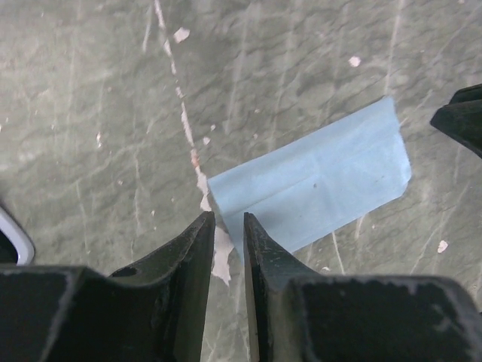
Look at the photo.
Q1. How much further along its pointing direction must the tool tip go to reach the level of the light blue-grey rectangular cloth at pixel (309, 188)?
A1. 0.04 m

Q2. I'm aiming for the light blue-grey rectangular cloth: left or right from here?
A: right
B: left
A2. A

